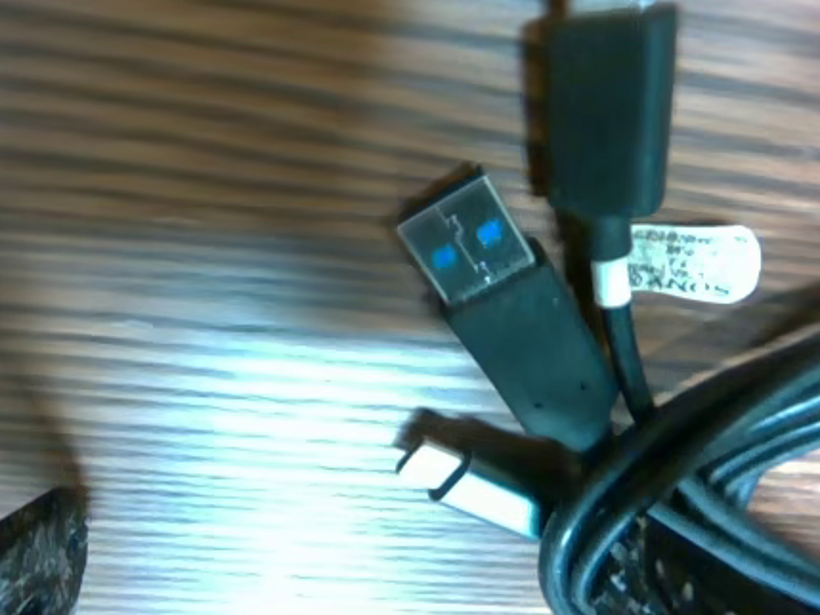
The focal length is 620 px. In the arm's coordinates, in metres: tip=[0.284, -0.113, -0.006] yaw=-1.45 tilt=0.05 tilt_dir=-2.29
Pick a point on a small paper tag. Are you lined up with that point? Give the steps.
Small paper tag: at (694, 264)
Spot straight below the gripper: (331, 496)
Offset right in the picture ≈ 0.047 m
Offset up in the picture ≈ 0.042 m
Picture right, in the arm's axes = (cos(yaw), sin(yaw)) = (cos(-1.45), sin(-1.45)) = (0.121, -0.993)
Picture up, in the arm's axes = (-sin(yaw), cos(yaw)) = (0.993, 0.121)
Move = offset right × picture right + offset up × picture up = 0.047 × (0.121, -0.993) + 0.042 × (0.993, 0.121) = (0.047, -0.042) m
Target = tip + move = (0.284, -0.113) + (0.047, -0.042) = (0.331, -0.155) m
Distance to move = √(0.047² + (-0.042)²) = 0.063 m
Lined up (within 0.02 m)? 0.063 ≥ 0.02, so no
